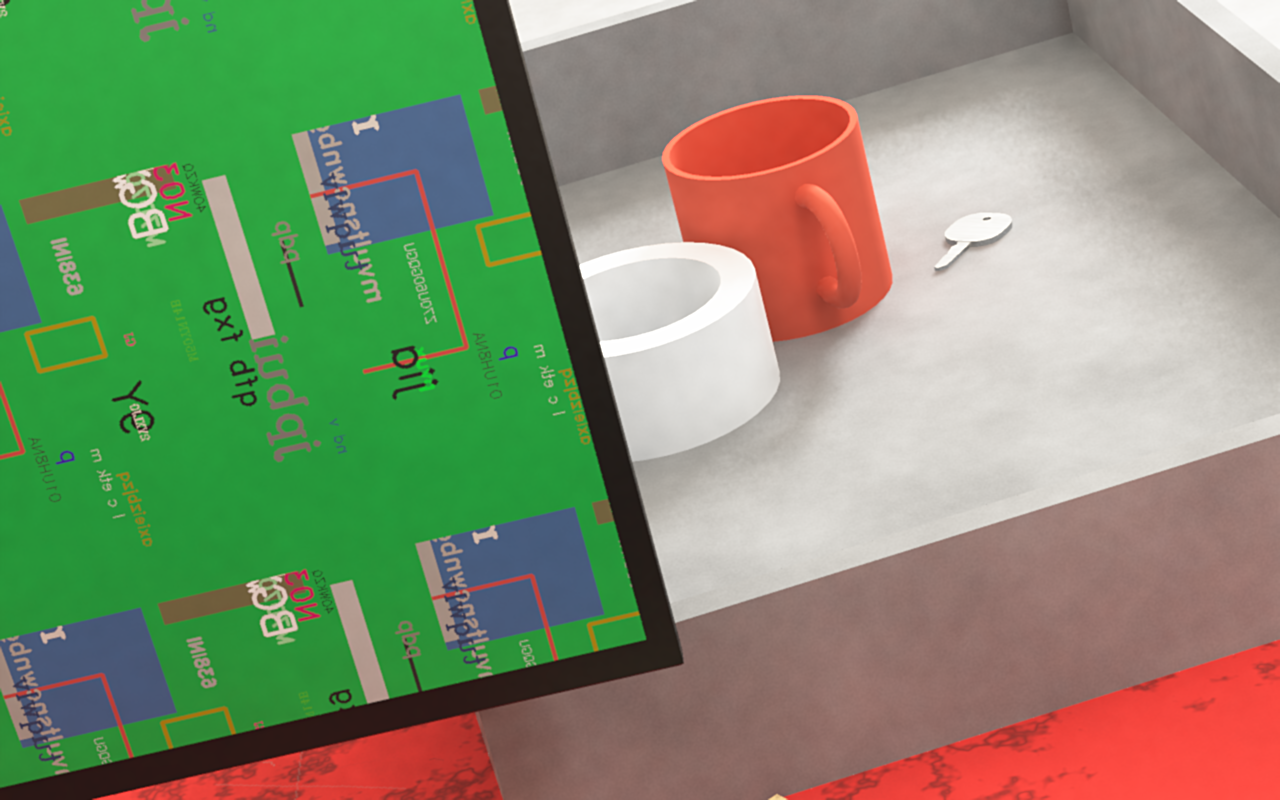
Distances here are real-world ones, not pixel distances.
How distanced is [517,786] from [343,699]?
0.358 ft

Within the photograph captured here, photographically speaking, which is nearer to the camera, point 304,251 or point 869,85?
point 304,251

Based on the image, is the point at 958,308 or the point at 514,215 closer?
the point at 514,215

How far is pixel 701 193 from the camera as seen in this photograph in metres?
1.391

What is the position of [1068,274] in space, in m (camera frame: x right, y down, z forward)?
(0.181, -0.053, 1.402)

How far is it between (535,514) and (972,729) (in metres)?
0.213

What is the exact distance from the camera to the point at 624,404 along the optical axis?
4.361ft

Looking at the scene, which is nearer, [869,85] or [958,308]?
[958,308]

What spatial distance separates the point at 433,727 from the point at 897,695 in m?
0.190

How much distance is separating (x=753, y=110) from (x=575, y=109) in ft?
0.606

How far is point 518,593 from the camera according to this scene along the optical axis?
975 millimetres

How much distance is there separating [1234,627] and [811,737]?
0.483ft

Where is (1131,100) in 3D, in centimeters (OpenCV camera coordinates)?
(23.0, -14.0, 155.6)

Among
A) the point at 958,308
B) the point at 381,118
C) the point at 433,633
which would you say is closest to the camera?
the point at 381,118

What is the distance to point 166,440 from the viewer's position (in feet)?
3.112

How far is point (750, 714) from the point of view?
108.5cm

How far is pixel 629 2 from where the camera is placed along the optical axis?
14.850ft

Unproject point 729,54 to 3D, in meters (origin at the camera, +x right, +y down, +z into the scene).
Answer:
(0.044, -0.169, 1.621)

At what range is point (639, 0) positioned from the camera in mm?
4524

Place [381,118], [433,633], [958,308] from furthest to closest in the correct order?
[958,308] > [433,633] > [381,118]

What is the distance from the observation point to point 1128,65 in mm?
1568

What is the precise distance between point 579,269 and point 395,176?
59mm

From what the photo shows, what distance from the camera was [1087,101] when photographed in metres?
1.568
